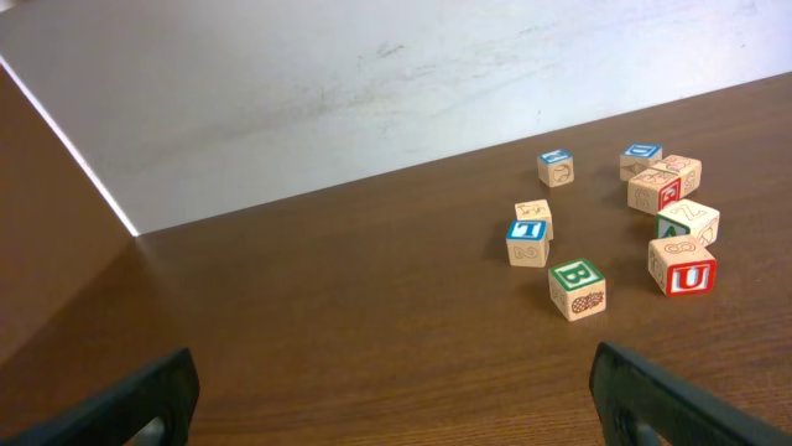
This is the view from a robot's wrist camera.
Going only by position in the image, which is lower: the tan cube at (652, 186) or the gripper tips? the gripper tips
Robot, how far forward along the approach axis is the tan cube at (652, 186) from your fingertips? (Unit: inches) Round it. 11
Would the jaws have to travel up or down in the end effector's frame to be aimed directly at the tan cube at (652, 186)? down
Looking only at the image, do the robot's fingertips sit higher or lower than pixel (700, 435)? higher
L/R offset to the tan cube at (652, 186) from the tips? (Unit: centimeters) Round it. 23 to the right
